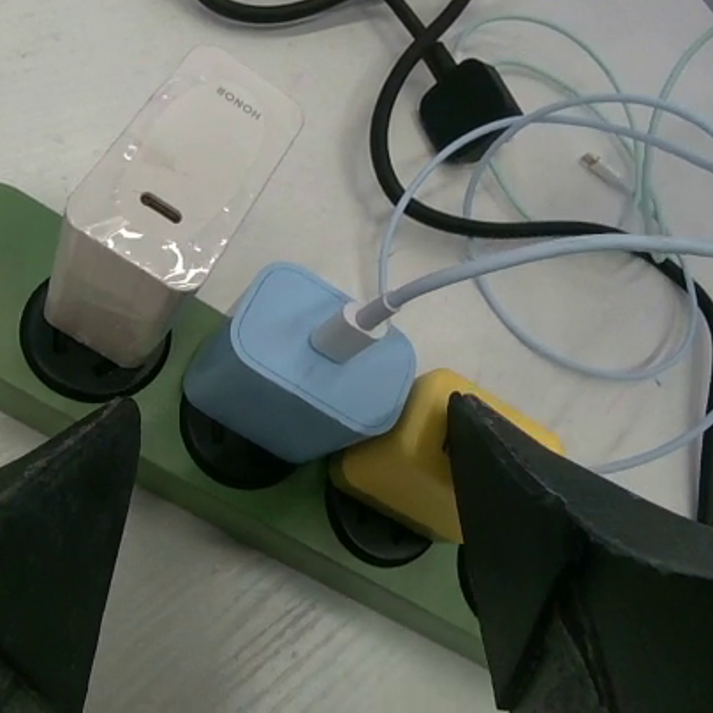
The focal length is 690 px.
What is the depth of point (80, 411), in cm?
16.4
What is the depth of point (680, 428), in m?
0.30
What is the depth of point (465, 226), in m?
0.27
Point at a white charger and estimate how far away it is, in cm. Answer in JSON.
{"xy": [154, 215], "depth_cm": 12.9}
